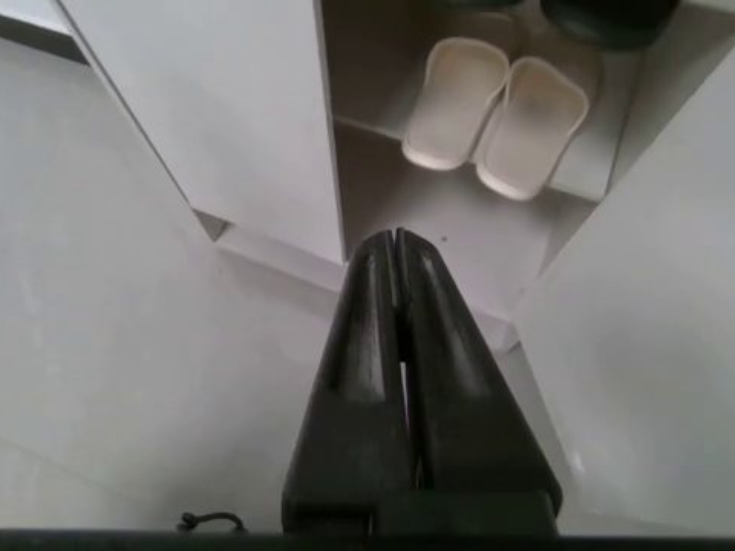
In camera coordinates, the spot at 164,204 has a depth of 104 centimeters.
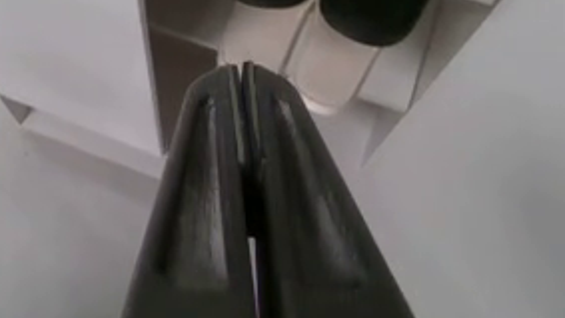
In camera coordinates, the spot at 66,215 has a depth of 113 centimeters.
